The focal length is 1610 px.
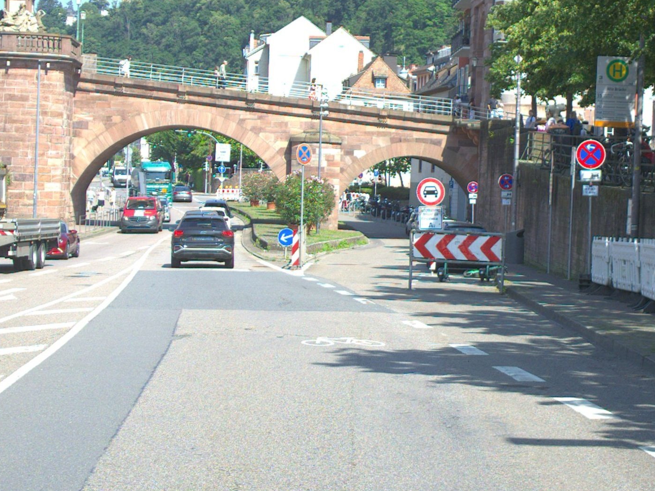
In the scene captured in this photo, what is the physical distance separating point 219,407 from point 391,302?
1451 centimetres

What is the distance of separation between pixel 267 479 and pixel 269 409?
324 centimetres

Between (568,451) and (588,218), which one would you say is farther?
(588,218)

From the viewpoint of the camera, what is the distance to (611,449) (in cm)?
1026

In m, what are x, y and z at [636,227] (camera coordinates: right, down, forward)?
(5.96, -0.34, 31.17)

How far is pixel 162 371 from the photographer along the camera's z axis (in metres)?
14.9

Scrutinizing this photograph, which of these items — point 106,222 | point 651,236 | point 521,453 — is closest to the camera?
point 521,453

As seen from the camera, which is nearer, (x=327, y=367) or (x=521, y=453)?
(x=521, y=453)

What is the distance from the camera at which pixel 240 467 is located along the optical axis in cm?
951

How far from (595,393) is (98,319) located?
31.4 ft

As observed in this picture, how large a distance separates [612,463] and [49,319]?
41.4 feet

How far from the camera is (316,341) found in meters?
18.5

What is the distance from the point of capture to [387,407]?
40.2 feet

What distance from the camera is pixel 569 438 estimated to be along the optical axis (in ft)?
35.1

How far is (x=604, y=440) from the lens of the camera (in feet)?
35.0

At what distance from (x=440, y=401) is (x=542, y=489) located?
398 cm

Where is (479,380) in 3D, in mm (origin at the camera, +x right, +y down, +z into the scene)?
(1360, 1203, 14409)

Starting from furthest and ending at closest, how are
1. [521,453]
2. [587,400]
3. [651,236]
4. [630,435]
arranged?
1. [651,236]
2. [587,400]
3. [630,435]
4. [521,453]

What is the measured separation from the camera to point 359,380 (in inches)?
566

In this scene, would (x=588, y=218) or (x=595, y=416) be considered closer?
(x=595, y=416)

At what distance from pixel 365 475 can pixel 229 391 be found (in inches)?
170

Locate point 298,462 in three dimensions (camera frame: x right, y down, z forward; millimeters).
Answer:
(-175, 1301, 9735)

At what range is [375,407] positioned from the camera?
40.4 feet
